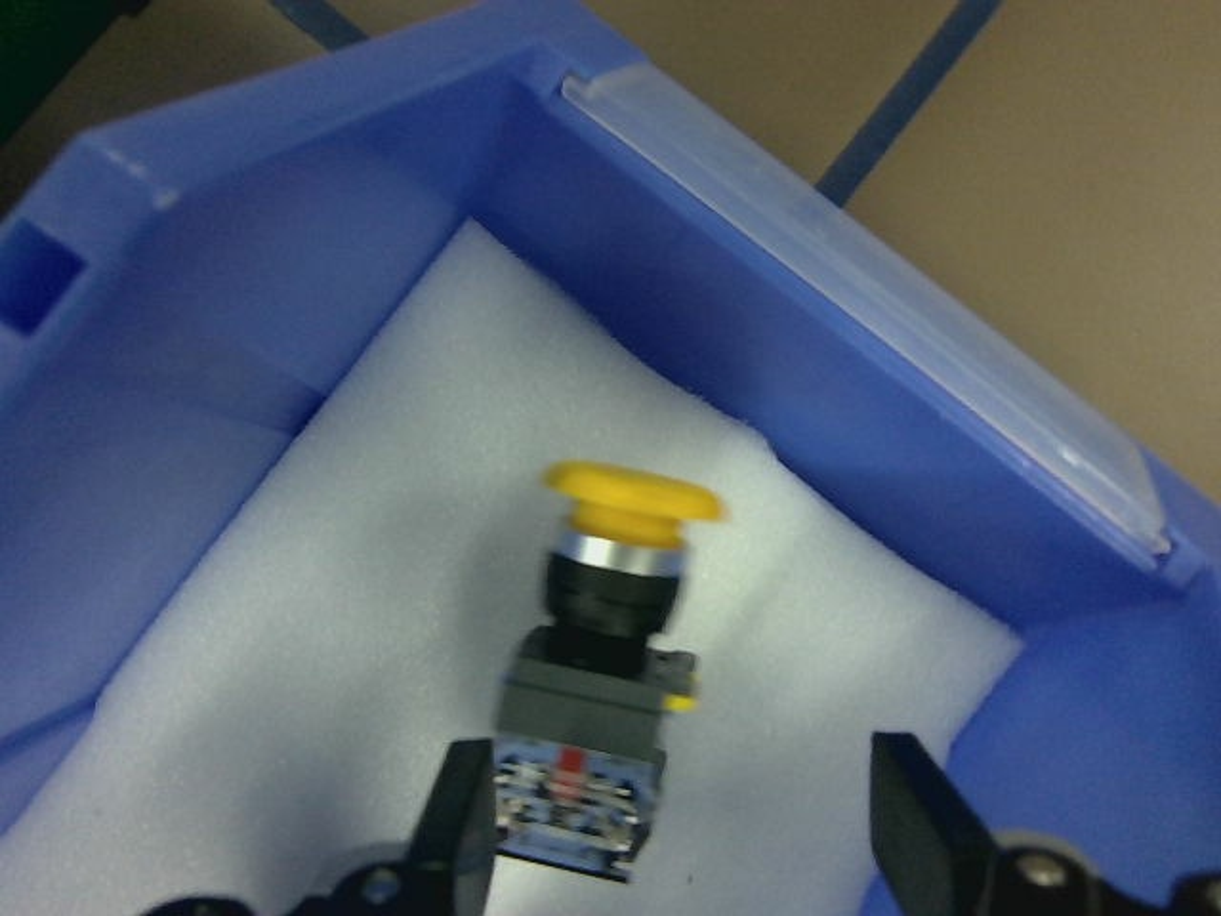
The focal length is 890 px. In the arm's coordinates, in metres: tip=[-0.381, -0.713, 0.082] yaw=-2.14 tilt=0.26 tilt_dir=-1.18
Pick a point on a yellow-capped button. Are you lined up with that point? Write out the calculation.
Yellow-capped button: at (605, 611)
Going straight down, the gripper lands at: (666, 761)
Gap right in the picture ≈ -0.010 m
Gap up in the picture ≈ 0.029 m
Picture right, in the arm's axes = (cos(yaw), sin(yaw)) = (cos(-2.14), sin(-2.14)) = (-0.539, -0.842)
Picture up, in the arm's axes = (-sin(yaw), cos(yaw)) = (0.842, -0.539)
Move = gap right × picture right + gap up × picture up = -0.010 × (-0.539, -0.842) + 0.029 × (0.842, -0.539) = (0.030, -0.007) m
Goal = tip + move = (-0.381, -0.713) + (0.030, -0.007) = (-0.351, -0.720) m
Length of the move = √(0.030² + (-0.007)²) = 0.031 m
Lined up (within 0.02 m)? 0.031 ≥ 0.02, so no
